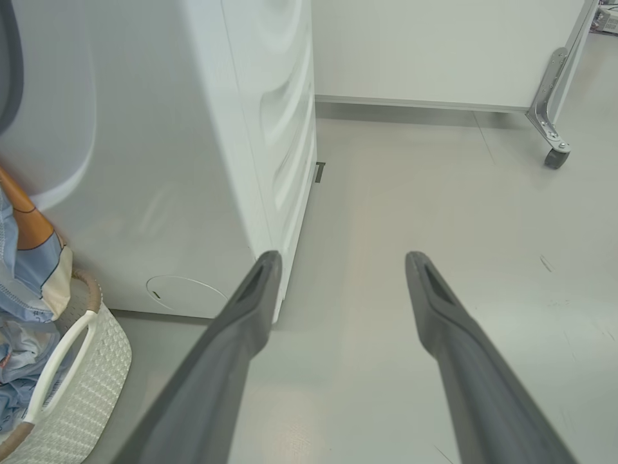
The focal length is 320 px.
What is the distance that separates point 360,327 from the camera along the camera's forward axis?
48.1 centimetres

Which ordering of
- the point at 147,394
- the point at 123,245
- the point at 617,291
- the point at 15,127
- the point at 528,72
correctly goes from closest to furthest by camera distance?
1. the point at 15,127
2. the point at 123,245
3. the point at 147,394
4. the point at 617,291
5. the point at 528,72

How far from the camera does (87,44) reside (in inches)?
8.37

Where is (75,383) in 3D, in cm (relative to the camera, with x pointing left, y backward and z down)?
(24.2, -32.0, 15.6)

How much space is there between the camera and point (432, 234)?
61.7 centimetres

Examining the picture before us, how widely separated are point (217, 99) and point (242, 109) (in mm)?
49

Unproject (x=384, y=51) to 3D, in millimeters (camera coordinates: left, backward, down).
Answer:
(-189, -807, -452)

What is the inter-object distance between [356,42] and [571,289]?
28.59 inches

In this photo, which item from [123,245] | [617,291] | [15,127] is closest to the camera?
[15,127]

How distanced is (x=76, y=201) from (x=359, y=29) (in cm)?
74.2

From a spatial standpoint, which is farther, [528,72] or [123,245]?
[528,72]

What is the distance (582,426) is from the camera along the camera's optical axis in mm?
351

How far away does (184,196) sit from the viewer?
29.5cm

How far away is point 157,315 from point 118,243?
199 mm

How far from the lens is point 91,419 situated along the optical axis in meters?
0.353

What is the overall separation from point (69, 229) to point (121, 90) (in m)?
0.197

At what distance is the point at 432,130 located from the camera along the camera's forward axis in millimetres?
937

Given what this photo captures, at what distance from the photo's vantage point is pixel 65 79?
24.9cm

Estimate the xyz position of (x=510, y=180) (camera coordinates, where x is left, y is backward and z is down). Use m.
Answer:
(-0.485, -0.734, -0.127)

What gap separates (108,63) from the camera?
218 millimetres

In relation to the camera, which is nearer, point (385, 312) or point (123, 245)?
point (123, 245)

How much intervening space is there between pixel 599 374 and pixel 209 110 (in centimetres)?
58.5

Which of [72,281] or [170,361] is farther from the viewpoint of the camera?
[170,361]
